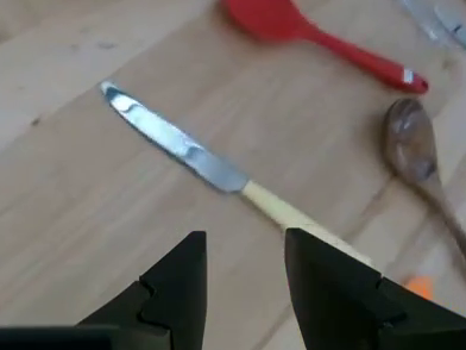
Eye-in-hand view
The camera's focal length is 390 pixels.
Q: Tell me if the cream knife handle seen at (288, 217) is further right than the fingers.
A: Yes.
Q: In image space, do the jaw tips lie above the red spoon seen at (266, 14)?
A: No.
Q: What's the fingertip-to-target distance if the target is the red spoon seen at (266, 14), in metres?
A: 0.206 metres.
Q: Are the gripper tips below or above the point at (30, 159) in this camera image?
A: Below.
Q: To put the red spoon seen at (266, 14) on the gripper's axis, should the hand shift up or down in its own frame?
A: Up.
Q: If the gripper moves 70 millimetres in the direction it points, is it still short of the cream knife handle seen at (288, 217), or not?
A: Yes.
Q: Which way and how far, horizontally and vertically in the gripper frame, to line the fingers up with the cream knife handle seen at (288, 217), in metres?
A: Right 0.045 metres, down 0.062 metres.
